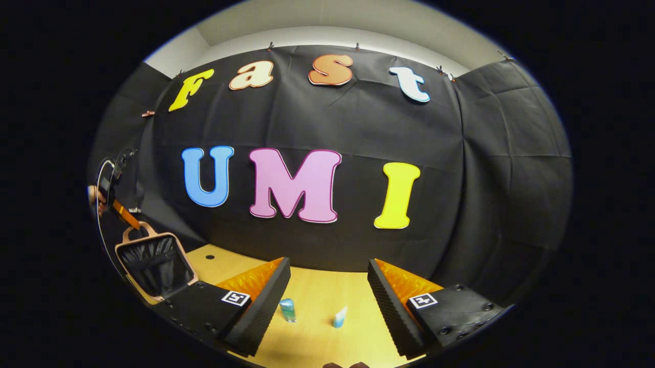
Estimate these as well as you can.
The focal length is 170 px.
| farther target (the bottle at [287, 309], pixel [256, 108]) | pixel [256, 108] |
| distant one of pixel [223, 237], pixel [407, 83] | pixel [223, 237] |
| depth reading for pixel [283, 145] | 590mm |
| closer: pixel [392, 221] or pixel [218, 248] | pixel [392, 221] |
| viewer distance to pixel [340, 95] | 572mm |
